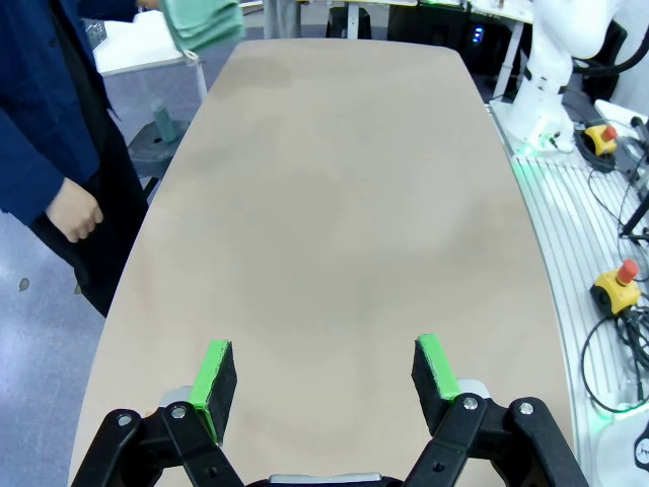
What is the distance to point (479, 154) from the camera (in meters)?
0.599

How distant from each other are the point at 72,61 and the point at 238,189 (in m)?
0.404

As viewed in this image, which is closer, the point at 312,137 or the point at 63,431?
the point at 312,137

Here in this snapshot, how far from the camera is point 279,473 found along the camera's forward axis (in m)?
0.329

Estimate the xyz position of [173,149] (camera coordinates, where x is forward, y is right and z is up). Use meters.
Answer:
(1.331, -0.587, 0.398)

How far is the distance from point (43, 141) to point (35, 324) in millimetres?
1360

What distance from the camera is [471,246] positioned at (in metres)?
0.488

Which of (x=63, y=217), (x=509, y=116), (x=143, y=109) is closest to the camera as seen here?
(x=63, y=217)

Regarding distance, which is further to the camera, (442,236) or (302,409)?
(442,236)

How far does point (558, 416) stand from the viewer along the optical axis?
34.5 cm

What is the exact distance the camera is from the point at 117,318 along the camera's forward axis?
43.0cm

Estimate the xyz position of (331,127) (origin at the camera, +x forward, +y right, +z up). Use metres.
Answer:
(0.638, 0.014, 0.222)

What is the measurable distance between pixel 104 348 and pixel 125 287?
0.298 ft

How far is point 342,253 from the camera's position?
1.587 ft

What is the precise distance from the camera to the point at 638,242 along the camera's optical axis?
2.168 feet

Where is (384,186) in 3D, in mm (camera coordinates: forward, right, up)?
(554, 94, 99)

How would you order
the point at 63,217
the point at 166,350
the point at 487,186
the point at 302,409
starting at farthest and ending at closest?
the point at 487,186 → the point at 63,217 → the point at 166,350 → the point at 302,409

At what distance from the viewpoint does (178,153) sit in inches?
24.06

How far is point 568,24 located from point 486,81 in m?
2.183

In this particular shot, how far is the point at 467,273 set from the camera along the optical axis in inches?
18.20

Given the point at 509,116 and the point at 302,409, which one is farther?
the point at 509,116

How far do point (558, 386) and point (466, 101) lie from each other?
0.588m

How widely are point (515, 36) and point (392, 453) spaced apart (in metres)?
2.131
